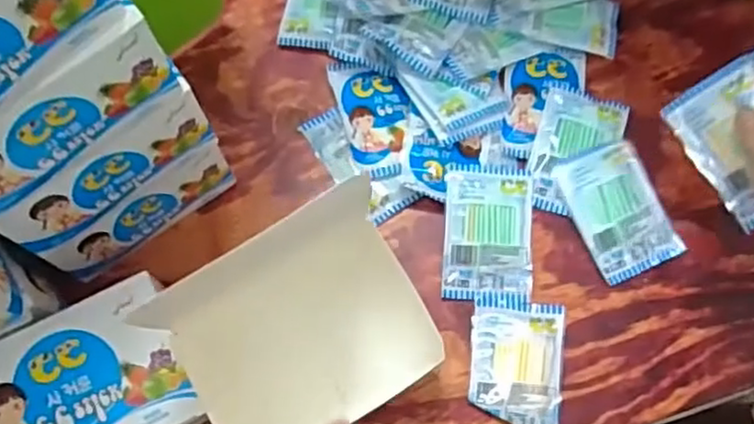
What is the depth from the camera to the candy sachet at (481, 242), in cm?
51.4
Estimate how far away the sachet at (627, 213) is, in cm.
52.1
